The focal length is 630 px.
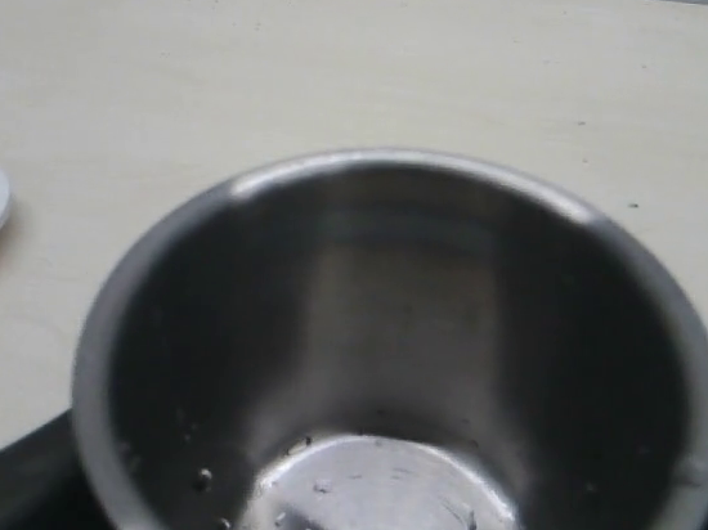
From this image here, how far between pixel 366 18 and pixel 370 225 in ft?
0.918

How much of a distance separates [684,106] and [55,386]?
0.912ft

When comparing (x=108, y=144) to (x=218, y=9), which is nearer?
(x=108, y=144)

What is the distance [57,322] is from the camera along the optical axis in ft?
0.571

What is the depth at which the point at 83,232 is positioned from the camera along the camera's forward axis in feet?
0.662

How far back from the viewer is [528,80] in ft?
0.986

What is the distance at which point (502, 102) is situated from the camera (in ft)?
0.928

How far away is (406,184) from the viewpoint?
0.308 ft

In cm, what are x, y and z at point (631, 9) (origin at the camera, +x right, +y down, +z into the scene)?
(16.5, -15.2, 37.4)

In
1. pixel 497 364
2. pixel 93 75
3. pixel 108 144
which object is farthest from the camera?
pixel 93 75

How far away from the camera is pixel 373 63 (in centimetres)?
30.6

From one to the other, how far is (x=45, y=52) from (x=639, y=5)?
1.092 feet

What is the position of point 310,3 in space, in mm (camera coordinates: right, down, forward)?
(-25, -151, 360)

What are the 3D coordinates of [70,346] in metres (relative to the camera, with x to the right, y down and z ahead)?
(-0.074, 0.021, 0.168)

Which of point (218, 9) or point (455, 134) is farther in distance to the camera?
point (218, 9)

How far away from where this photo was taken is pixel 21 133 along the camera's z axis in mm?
243

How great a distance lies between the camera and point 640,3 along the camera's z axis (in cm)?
38.3

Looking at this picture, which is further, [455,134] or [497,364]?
[455,134]

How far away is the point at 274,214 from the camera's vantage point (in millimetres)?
94

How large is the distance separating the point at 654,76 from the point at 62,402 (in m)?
0.295

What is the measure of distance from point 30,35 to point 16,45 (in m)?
0.012

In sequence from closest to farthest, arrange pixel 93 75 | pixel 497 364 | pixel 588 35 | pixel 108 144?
pixel 497 364, pixel 108 144, pixel 93 75, pixel 588 35
